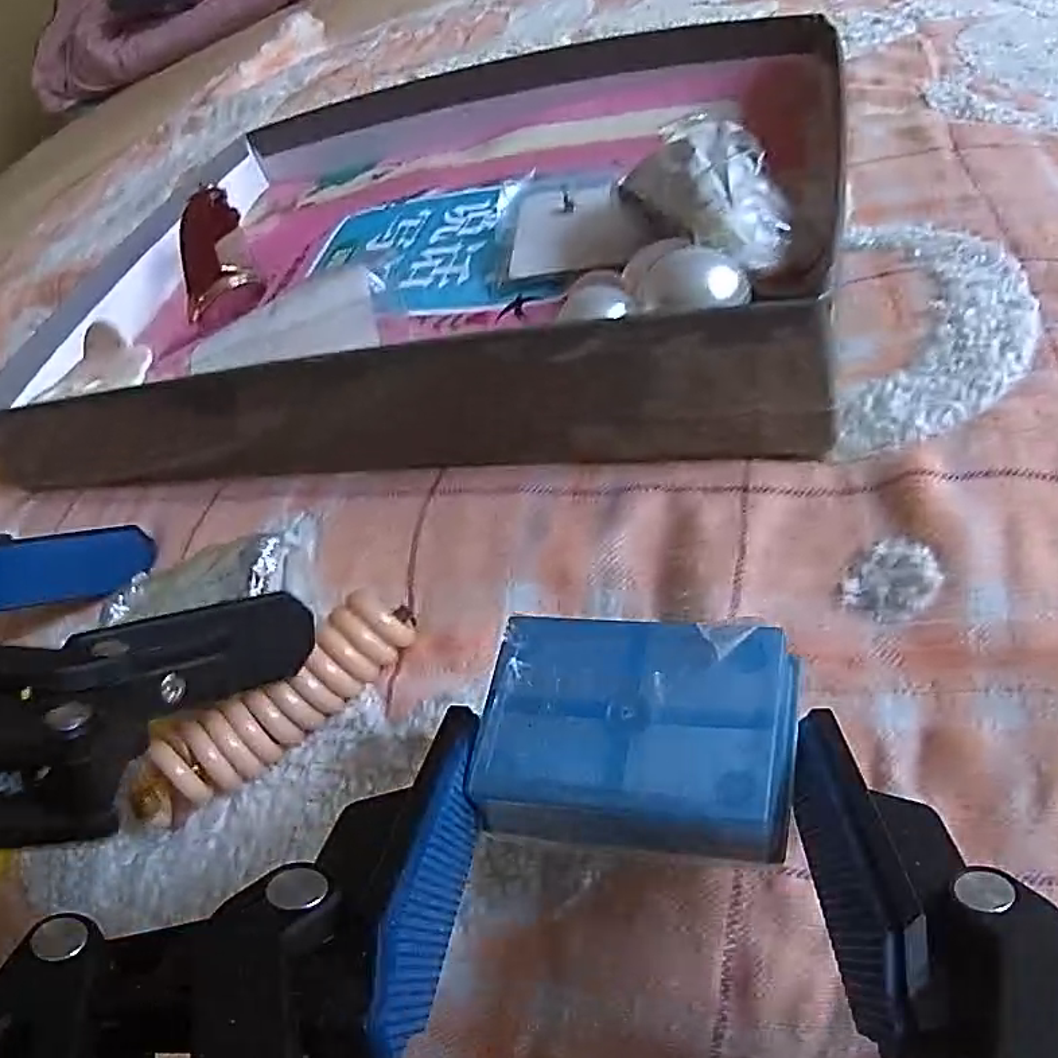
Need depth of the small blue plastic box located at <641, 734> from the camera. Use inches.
about 4.1 inches
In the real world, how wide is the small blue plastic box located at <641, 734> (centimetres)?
about 4.2 centimetres
